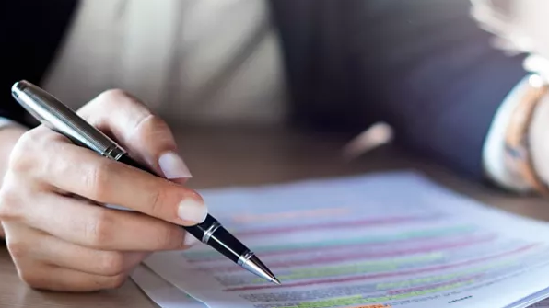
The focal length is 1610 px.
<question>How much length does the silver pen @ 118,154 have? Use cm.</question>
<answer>13.4</answer>
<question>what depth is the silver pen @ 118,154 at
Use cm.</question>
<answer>65.5</answer>
